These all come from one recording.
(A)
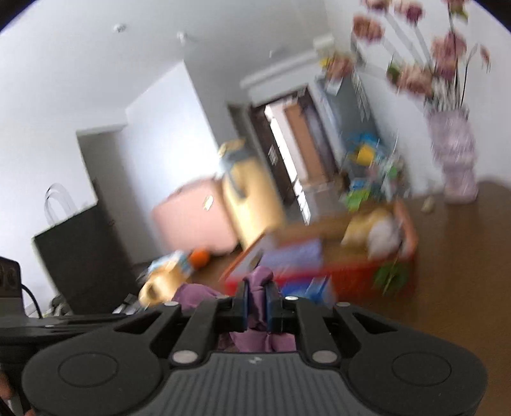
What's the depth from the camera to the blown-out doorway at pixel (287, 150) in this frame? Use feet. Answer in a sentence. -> From where the picture was taken, the blown-out doorway at pixel (287, 150) is about 15.9 ft away.
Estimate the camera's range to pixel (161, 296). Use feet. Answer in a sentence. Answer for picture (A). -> Pixel (161, 296) is at a depth of 1.9 ft.
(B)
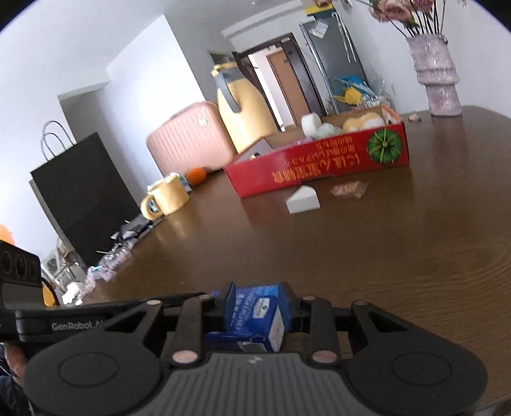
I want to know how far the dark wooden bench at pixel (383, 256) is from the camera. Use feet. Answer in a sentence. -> In this image, the depth of the dark wooden bench at pixel (383, 256) is roughly 0.6 ft.
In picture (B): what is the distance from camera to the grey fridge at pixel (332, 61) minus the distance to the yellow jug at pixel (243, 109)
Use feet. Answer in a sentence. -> Subtracting the depth of the yellow jug at pixel (243, 109) from that of the grey fridge at pixel (332, 61) gives 5.7 ft.
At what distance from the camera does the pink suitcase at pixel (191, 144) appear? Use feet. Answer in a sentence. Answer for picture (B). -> Judging by eye, the pink suitcase at pixel (191, 144) is 2.4 ft from the camera.
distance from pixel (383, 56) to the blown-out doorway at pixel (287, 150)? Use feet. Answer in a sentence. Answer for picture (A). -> The distance of pixel (383, 56) from the blown-out doorway at pixel (287, 150) is about 12.5 ft.
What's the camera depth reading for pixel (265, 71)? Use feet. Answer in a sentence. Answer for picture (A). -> Pixel (265, 71) sits 12.7 ft from the camera.
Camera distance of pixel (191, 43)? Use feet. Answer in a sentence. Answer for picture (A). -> From the lens, pixel (191, 43) is about 7.1 ft away.
